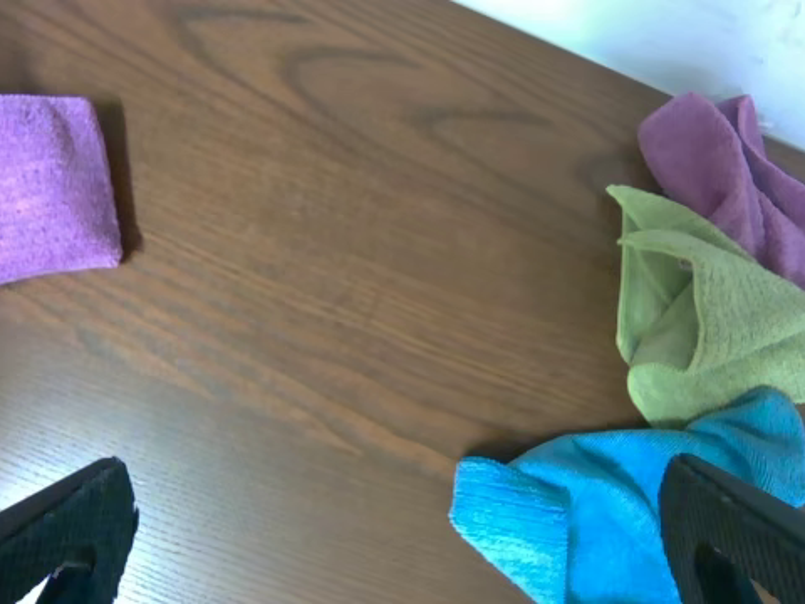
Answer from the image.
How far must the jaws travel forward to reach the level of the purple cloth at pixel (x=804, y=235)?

~0.309 metres

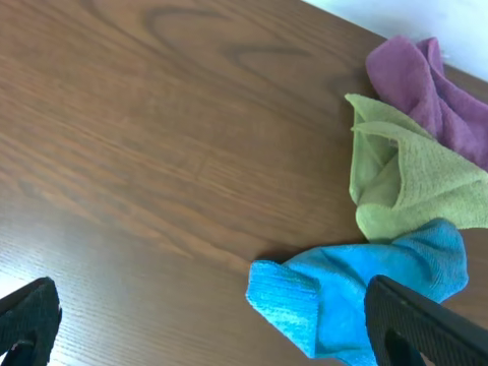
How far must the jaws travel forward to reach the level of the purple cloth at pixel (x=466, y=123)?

~0.310 metres

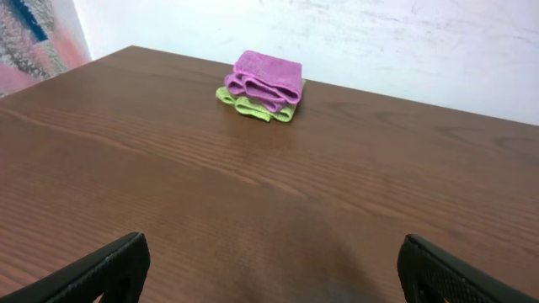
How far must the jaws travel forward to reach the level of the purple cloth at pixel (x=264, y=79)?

~0.367 metres

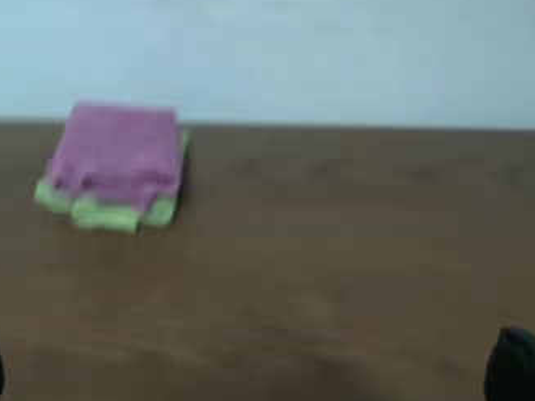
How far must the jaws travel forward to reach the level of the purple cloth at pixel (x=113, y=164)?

~0.372 metres

